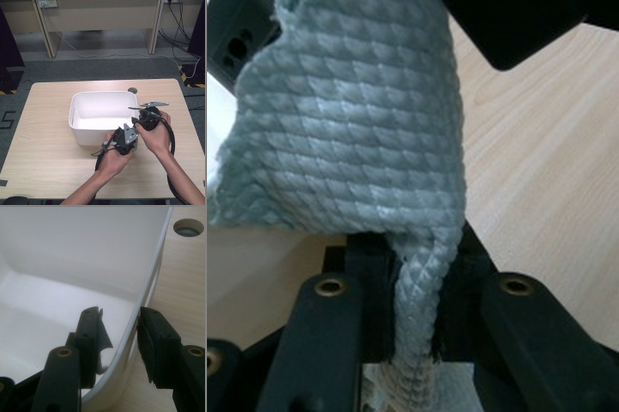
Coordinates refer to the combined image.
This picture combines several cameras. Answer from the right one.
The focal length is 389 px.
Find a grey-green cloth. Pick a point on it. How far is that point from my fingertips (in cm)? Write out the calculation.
Where the fingertips would meet: at (403, 219), depth ≈ 11.2 cm
Grey-green cloth: at (345, 117), depth ≈ 7.3 cm
Ahead = object depth - fingertip depth = 7.3 - 11.2 = -3.9 cm
Right of the fingertips ≈ -1.5 cm
Down from the fingertips ≈ -2.1 cm
Distance = √(ahead² + right² + down²) = √((-3.9)² + (-1.5)² + (-2.1)²) = 4.7 cm
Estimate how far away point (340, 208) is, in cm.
8.2
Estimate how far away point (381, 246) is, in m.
0.083
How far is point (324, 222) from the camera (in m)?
0.086
